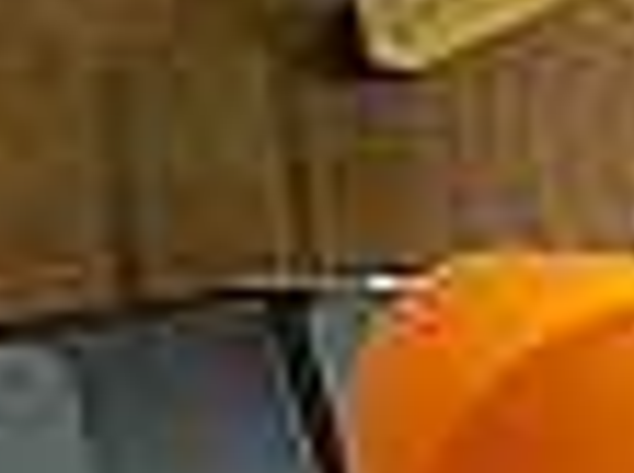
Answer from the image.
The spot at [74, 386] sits 26 in from the camera.
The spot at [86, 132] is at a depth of 39 in.
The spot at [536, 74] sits 55 in from the camera.
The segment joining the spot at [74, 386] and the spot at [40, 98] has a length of 16 in.
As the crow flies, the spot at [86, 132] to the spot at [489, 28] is 17 in.
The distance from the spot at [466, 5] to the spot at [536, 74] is 16 in.
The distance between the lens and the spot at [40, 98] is 38 in.
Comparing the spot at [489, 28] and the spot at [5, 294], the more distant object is the spot at [489, 28].
